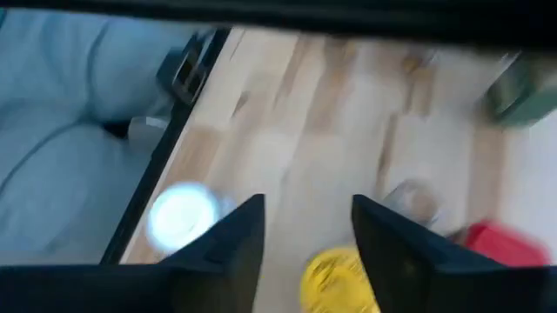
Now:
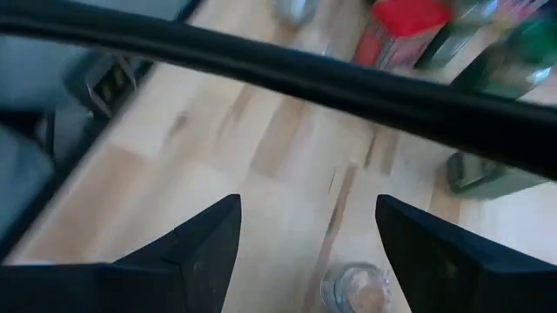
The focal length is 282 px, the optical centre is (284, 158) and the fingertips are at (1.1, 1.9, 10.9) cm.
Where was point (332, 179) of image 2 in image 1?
[377, 126]
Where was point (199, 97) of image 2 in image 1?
[254, 78]
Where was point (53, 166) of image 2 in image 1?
[151, 154]
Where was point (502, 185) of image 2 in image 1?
[537, 100]
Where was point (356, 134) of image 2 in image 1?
[393, 87]
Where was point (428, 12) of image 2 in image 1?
out of view
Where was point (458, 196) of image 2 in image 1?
[501, 123]
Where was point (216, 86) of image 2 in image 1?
[266, 67]
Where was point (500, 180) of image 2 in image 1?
[534, 95]
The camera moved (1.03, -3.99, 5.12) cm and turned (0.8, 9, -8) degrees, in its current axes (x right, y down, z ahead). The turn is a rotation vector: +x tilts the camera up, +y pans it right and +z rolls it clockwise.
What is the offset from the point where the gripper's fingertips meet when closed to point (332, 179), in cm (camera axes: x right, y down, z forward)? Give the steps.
In image 1: (377, 126)
Lens distortion: small
Corrected for the turn = (377, 126) rotated by (-0.8, -9, 8) degrees = (333, 141)
Parallax in y = 141 - 179 = -38 px
Pixels from centre = 141 - 158 = -17 px
Depth = (focal length * move down - pixels from centre * move ahead) / parallax = (282 * (-3.99) - (-17) * 5.12) / (-38) = (-1125.18 - (-87.04)) / (-38) = -1038.14 / (-38) = 27.3 cm
Right of the camera = (x - centre x) * depth / focal length = (332 - 284) * 27.3 / 282 = 4.6 cm
Down from the camera = (y - centre y) * depth / focal length = (179 - 158) * 27.3 / 282 = 2.0 cm
From the fingertips = (right, down, depth) - fingertips = (4.6, 2.0, 27.3) - (1.1, 1.9, 10.9) = (3.5, 0.1, 16.4) cm
Between the fingers? no
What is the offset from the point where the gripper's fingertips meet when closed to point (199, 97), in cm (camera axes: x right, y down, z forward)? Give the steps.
In image 1: (254, 78)
Lens distortion: small
Corrected for the turn = (254, 78) rotated by (-0.8, -9, 8) degrees = (220, 74)
Parallax in y = 74 - 97 = -23 px
Pixels from centre = 74 - 158 = -84 px
Depth = (focal length * move down - pixels from centre * move ahead) / parallax = (282 * (-3.99) - (-84) * 5.12) / (-23) = (-1125.18 - (-430.08)) / (-23) = -695.1 / (-23) = 30.2 cm
Right of the camera = (x - centre x) * depth / focal length = (199 - 284) * 30.2 / 282 = -9.1 cm
Down from the camera = (y - centre y) * depth / focal length = (97 - 158) * 30.2 / 282 = -6.5 cm
From the fingertips = (right, down, depth) - fingertips = (-9.1, -6.5, 30.2) - (1.1, 1.9, 10.9) = (-10.2, -8.4, 19.3) cm
Between the fingers? no
